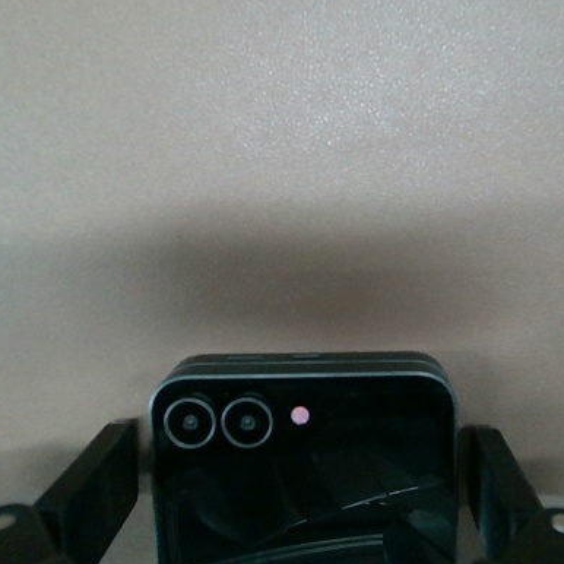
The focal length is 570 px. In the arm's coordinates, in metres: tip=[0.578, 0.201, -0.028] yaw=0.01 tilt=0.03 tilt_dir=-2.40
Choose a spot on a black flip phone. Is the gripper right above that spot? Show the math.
Black flip phone: at (304, 484)
Spot straight below the gripper: (305, 439)
Offset right in the image ≈ 0.003 m
Offset up in the image ≈ 0.005 m (measured in the arm's xy plane; from this camera angle, the point appears below the landing spot)
Image right, in the arm's axes = (cos(yaw), sin(yaw)) = (cos(0.01), sin(0.01)) = (1.000, 0.010)
Image up, in the arm's axes = (-sin(yaw), cos(yaw)) = (-0.010, 1.000)
Move = offset right * image right + offset up * image up = 0.003 * (1.000, 0.010) + 0.005 * (-0.010, 1.000) = (0.003, 0.005) m
Target = tip + move = (0.578, 0.201) + (0.003, 0.005) = (0.581, 0.206) m
Distance to move = sqrt(0.003^2 + 0.005^2) = 0.006 m
Lined up (within 0.02 m)? 0.006 < 0.02, so yes
